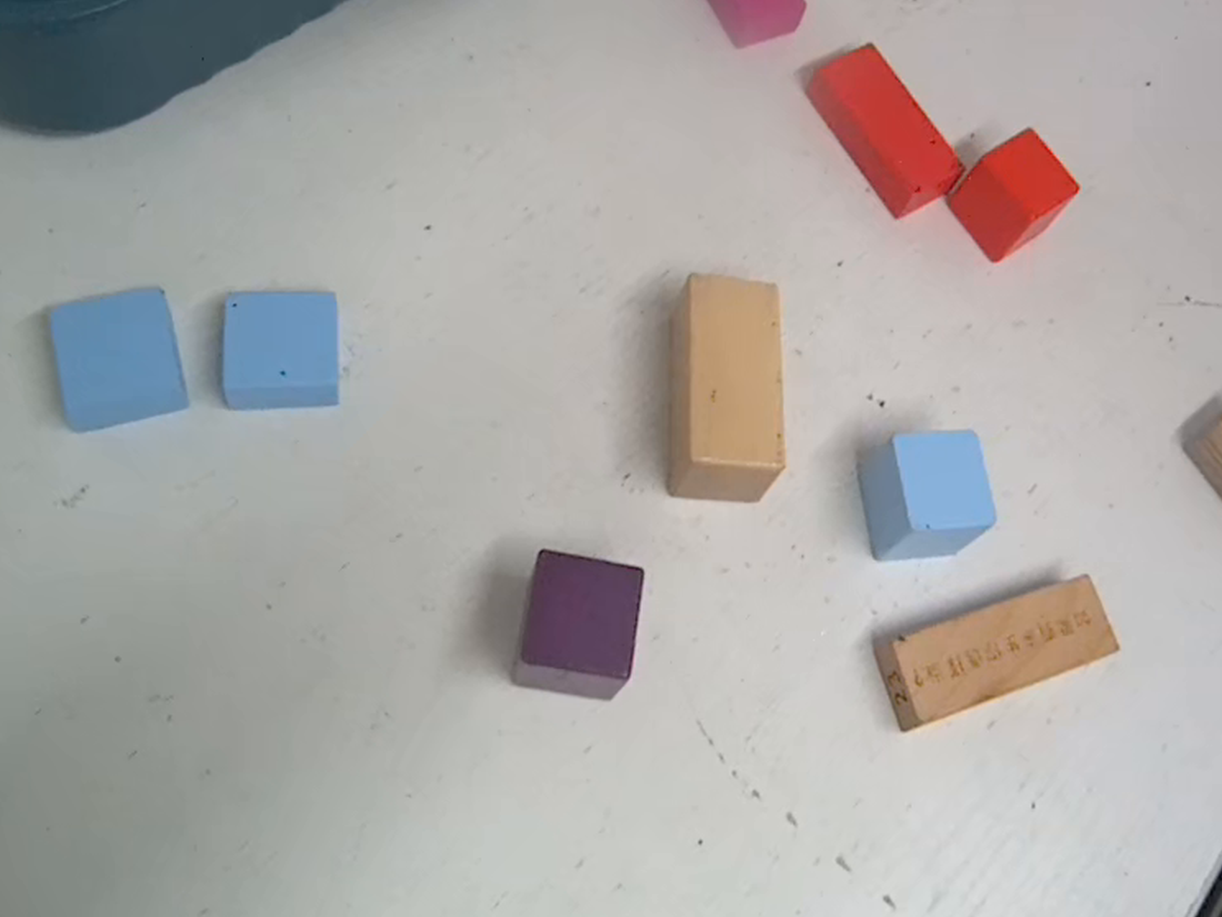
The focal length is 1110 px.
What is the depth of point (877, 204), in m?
0.41
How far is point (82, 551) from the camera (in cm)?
29.4
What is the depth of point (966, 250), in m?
0.41
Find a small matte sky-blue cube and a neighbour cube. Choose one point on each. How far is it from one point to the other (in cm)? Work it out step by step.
Small matte sky-blue cube: pixel (922, 477), depth ≈ 33.7 cm
Neighbour cube: pixel (583, 607), depth ≈ 29.4 cm
Offset in the image plane ≈ 10.1 cm
Depth offset = 33.7 - 29.4 = 4.3 cm
Total distance = √(offset in the image plane² + depth offset²) = √(10.1² + 4.3²) = 11.0 cm
